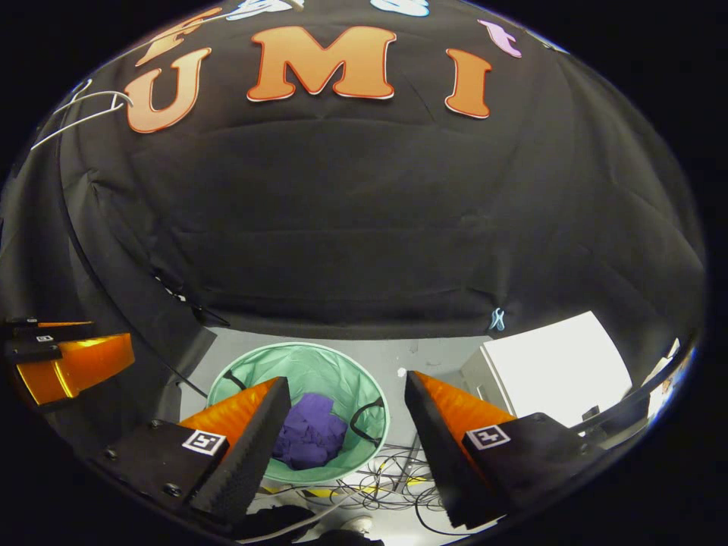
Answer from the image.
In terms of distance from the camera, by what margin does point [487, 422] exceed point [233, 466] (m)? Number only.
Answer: 0.032
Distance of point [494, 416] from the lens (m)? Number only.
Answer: 0.084
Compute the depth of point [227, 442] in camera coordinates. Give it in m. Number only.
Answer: 0.060
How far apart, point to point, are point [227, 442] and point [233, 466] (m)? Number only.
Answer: 0.014
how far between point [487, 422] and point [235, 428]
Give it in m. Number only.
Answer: 0.110
